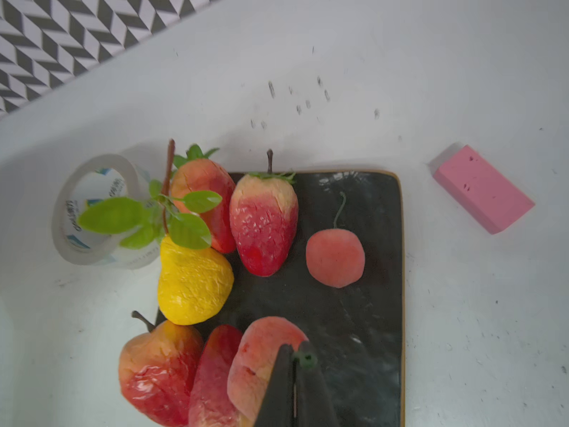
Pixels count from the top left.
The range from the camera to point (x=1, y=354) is 24.9 centimetres.
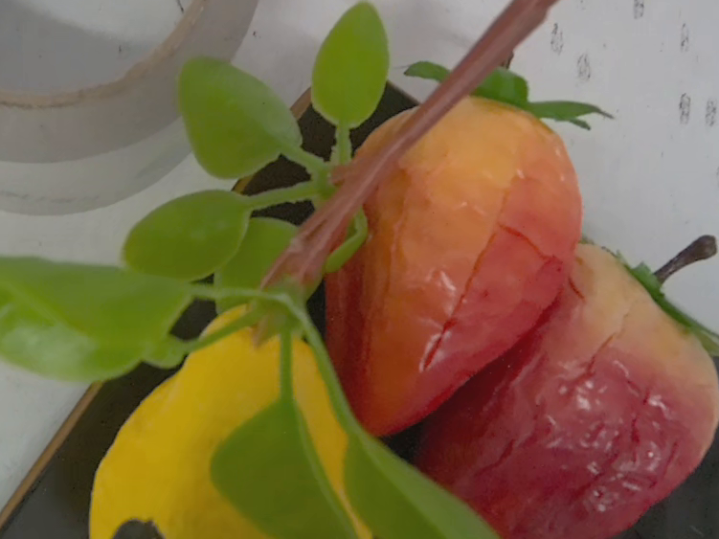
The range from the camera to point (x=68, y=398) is 15.5 centimetres.
